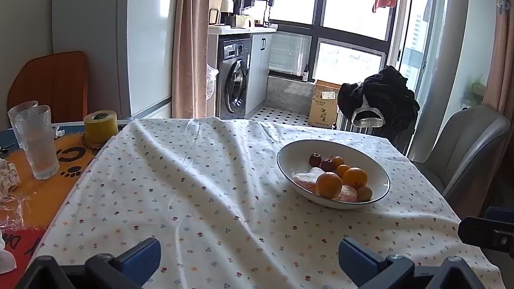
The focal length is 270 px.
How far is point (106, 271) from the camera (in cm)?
7.7
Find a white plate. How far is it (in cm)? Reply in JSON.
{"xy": [293, 157], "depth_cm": 49.7}
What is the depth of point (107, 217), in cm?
34.4
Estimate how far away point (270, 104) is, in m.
3.060
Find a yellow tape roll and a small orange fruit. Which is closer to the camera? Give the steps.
Yellow tape roll: pixel (101, 124), depth ≈ 52.1 cm
Small orange fruit: pixel (329, 184), depth ≈ 37.2 cm
Comparison: 37.2 < 52.1
Closer: small orange fruit
